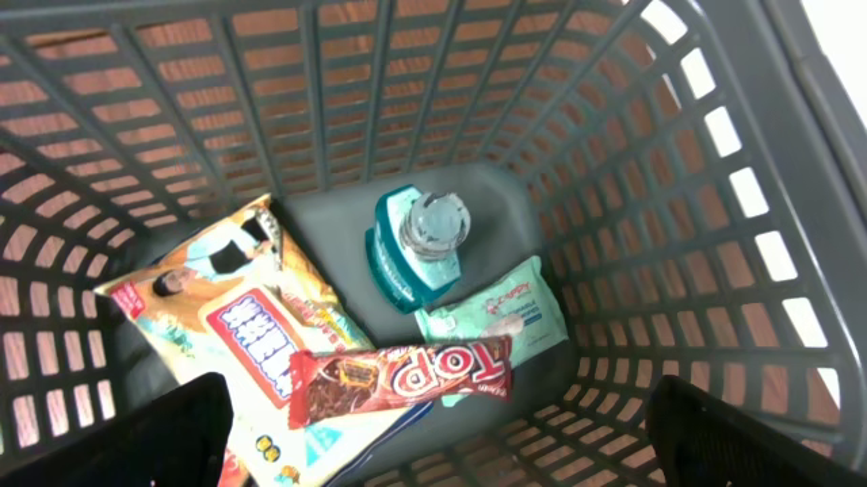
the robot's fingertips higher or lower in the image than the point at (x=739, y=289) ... lower
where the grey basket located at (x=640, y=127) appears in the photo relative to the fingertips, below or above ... above
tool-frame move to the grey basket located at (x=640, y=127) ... 0.13 m to the right, 0.02 m up and 0.21 m forward
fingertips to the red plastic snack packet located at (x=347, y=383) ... 0.23 m
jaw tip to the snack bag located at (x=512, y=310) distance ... 0.29 m
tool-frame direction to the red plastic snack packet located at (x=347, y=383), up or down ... down
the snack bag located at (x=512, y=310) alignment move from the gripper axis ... 0.07 m to the right and 0.14 m down
